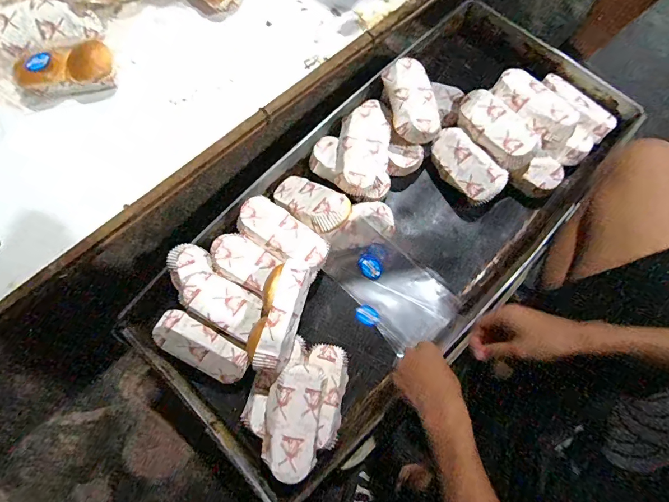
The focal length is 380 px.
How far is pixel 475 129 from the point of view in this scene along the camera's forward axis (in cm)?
61.1

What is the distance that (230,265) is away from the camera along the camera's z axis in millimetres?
530

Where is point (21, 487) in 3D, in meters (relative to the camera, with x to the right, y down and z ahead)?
(-0.578, 0.436, 0.702)

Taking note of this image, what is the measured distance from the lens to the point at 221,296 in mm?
522

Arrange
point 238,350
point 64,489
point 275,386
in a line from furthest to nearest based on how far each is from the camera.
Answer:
1. point 64,489
2. point 238,350
3. point 275,386

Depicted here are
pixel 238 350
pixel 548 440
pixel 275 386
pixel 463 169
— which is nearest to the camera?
pixel 548 440

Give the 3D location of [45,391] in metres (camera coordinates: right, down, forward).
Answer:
(-0.554, 0.269, 0.730)

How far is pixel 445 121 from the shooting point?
656 mm

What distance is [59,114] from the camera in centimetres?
58.2

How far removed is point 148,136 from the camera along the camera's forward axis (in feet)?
1.885

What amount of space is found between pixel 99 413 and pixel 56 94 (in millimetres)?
573

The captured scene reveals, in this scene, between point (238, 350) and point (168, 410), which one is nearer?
point (238, 350)

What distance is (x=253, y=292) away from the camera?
1.801 ft

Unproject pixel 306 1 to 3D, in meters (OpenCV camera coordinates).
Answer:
(-0.047, -0.412, 0.630)

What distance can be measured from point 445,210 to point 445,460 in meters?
0.398

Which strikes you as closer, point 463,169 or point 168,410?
point 463,169

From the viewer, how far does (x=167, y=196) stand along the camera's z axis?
0.543 m

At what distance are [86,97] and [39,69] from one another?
0.062m

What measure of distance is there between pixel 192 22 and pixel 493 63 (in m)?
0.538

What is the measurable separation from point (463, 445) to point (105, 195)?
22.28 inches

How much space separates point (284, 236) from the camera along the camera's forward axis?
54.5 centimetres

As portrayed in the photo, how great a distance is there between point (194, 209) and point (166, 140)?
279 mm
